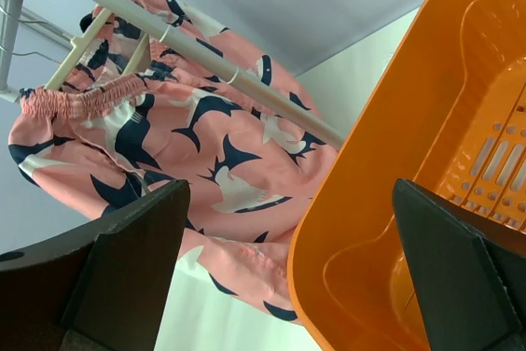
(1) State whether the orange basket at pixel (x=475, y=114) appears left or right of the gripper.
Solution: right
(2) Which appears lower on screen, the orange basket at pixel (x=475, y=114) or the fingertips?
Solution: the fingertips
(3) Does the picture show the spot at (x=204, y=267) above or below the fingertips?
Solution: below
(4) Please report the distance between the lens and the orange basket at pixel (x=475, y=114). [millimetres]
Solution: 432 millimetres
